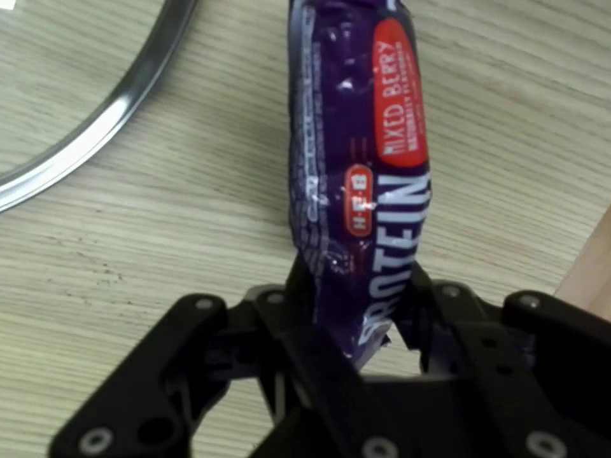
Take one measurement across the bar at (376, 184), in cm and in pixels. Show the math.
True span ≈ 3.7 cm
Edge pixels: (289, 184), (431, 184)
Span in pixels = 431 - 289 = 142 px
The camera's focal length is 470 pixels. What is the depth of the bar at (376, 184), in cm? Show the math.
Distance from the camera = focal length · true span / span in pixels = 470 · 3.7 / 142 = 12.2 cm
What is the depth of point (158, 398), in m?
0.09
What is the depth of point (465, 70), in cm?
18.9
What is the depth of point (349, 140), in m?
0.12
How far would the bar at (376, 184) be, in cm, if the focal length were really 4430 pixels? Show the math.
Distance from the camera = focal length · true span / span in pixels = 4430 · 3.7 / 142 = 115.4 cm
